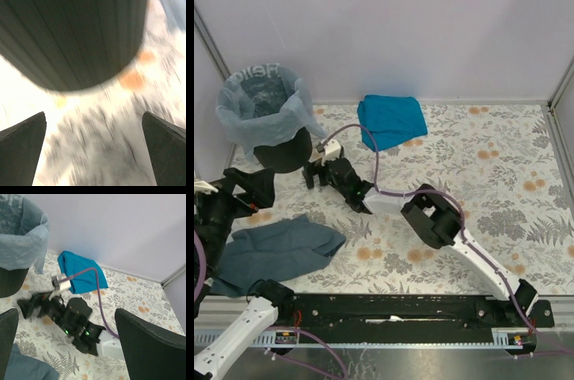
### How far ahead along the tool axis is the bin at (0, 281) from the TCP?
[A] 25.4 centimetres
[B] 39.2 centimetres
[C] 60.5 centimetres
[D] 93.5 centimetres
A

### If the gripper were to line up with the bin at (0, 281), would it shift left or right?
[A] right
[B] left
B

